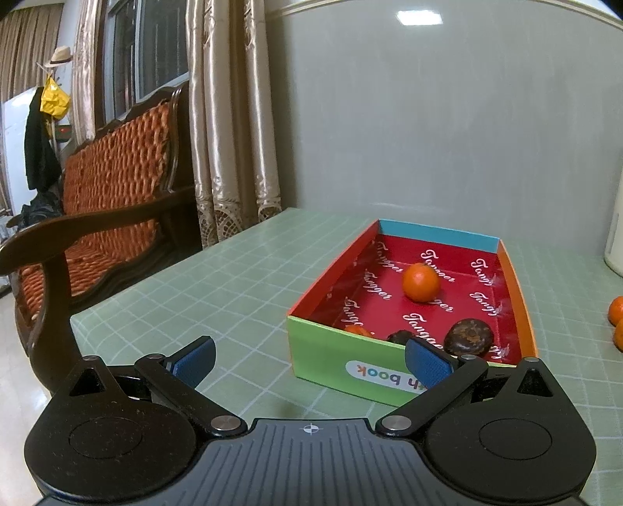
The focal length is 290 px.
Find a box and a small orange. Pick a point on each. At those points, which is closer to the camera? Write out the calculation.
Box: at (360, 289), depth: about 32.1 cm
Small orange: at (420, 280), depth: about 27.5 cm
Depths: 27.5 < 32.1
Closer: small orange
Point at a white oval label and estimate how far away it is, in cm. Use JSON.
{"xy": [364, 371], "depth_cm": 17.2}
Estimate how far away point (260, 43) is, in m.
0.53
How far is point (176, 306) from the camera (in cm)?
30.4
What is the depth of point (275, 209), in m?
0.70
